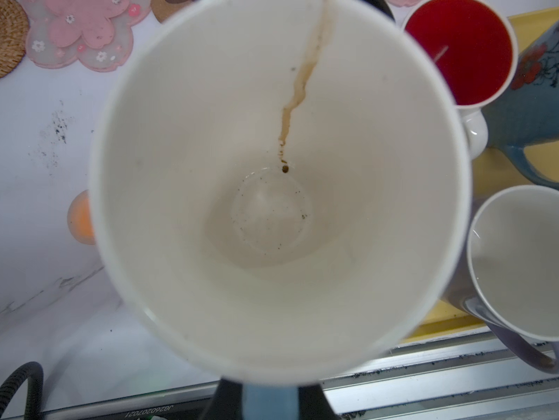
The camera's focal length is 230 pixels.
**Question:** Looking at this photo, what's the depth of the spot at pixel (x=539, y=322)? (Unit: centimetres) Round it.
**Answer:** 16 centimetres

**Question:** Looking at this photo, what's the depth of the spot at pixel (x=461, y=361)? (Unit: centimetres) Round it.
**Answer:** 23 centimetres

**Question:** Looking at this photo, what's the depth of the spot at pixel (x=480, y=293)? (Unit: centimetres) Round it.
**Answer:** 15 centimetres

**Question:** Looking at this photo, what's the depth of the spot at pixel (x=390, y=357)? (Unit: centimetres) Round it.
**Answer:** 23 centimetres

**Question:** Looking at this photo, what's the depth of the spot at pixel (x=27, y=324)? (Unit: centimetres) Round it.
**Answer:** 22 centimetres

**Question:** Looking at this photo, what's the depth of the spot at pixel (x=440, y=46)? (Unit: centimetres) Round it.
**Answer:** 20 centimetres

